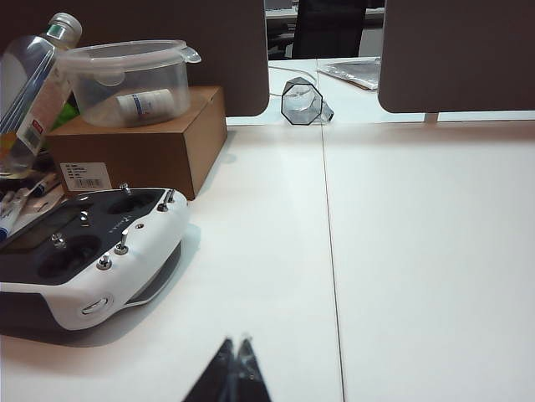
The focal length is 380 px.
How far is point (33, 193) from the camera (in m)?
0.514
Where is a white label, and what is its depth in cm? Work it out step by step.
Position in the image: (86, 175)
Edge pixels: (64, 177), (109, 177)
Size in pixels = 109 - 64 = 45 px
Physical size: about 5.9 cm
Depth = focal length * physical size / size in pixels = 380 * 5.9 / 45 = 49.8 cm
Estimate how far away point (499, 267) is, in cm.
35.8
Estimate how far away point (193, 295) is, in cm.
34.3
